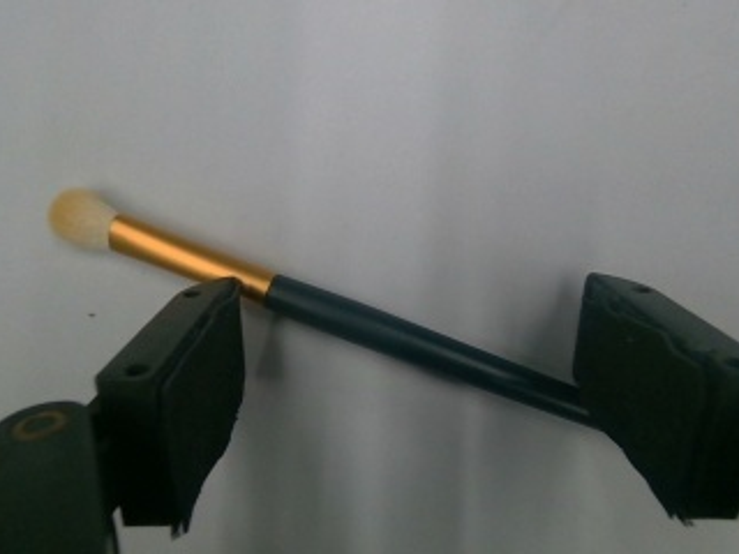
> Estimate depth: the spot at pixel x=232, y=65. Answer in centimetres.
10.4 cm
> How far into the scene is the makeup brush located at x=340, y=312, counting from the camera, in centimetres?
10.3 cm
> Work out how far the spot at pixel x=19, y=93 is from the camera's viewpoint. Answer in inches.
4.2 in
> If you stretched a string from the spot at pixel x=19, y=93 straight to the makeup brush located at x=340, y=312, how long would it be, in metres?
0.084 m
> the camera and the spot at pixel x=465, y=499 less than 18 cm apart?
yes
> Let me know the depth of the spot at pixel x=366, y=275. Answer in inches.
4.1 in
